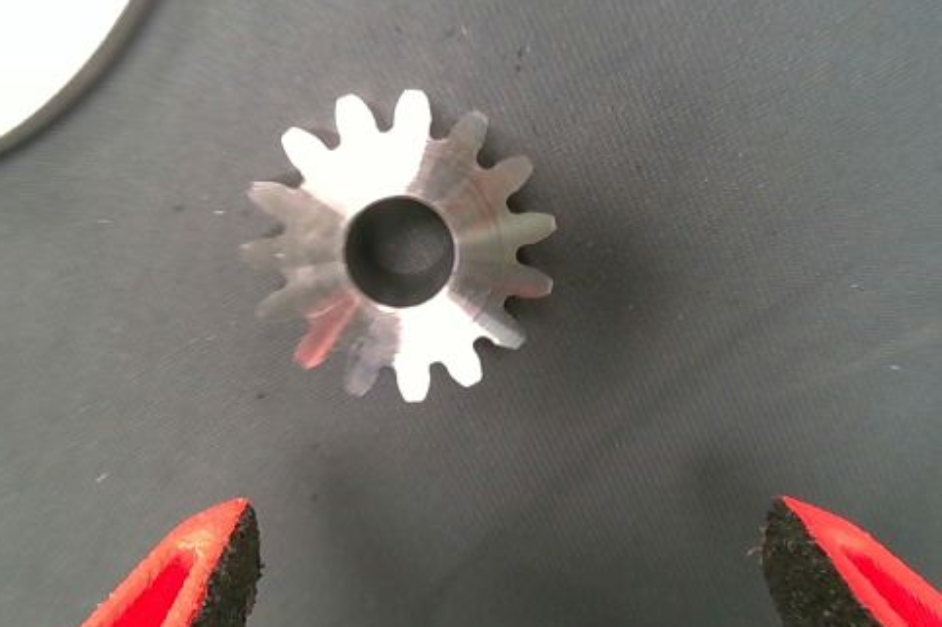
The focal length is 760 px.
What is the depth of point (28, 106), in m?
0.112
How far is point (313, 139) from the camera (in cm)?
11.4
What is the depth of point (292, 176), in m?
0.122
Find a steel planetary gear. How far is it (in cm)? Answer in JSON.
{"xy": [409, 323], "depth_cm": 12.2}
